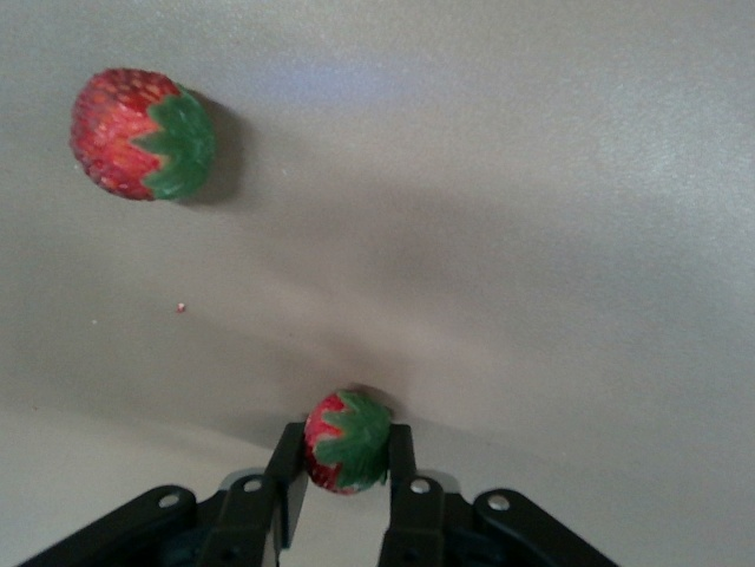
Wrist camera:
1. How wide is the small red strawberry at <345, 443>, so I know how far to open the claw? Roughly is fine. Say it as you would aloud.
twenty-seven millimetres
